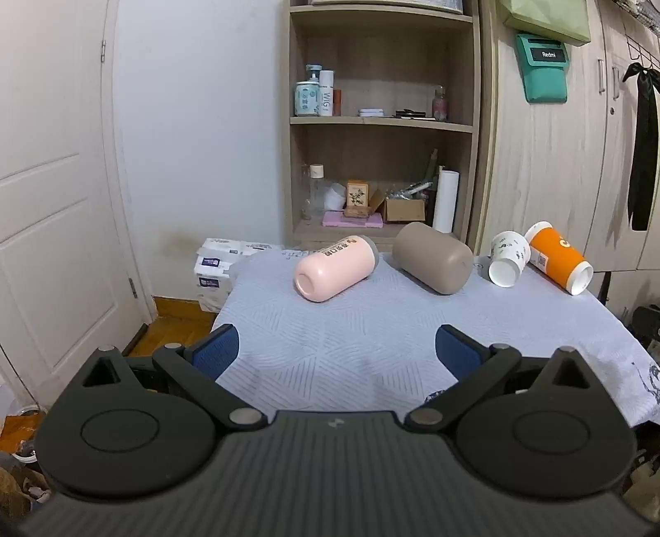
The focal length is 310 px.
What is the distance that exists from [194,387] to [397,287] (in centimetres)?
37.7

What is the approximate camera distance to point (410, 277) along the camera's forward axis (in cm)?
44.7

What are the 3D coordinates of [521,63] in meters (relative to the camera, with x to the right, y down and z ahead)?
(0.438, -0.445, 0.513)

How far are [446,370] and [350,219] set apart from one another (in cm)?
66.0

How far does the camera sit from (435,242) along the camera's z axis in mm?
400

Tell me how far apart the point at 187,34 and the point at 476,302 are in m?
1.285

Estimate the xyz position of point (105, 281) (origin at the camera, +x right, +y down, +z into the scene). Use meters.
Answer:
(-0.973, 0.117, 1.046)

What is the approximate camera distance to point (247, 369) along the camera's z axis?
0.909 feet

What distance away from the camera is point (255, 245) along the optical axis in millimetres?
1048

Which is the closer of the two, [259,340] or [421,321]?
[259,340]

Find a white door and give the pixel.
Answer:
(53, 207)

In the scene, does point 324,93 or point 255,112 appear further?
point 255,112

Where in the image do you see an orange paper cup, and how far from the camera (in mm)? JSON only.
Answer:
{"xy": [557, 258], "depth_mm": 414}

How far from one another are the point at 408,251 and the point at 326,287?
133mm

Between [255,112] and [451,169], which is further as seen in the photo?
[255,112]

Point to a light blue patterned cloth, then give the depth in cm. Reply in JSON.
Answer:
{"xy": [350, 331], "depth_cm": 33.8}

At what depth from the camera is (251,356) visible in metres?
0.293

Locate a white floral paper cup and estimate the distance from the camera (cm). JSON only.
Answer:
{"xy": [508, 258], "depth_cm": 40.2}

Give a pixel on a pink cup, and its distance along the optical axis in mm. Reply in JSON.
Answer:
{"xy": [334, 269], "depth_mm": 376}

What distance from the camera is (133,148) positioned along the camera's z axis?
1.067 metres

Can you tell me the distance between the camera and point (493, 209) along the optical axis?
68.6 centimetres

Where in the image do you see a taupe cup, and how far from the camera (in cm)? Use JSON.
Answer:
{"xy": [433, 258], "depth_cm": 39.1}

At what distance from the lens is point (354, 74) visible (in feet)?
2.869
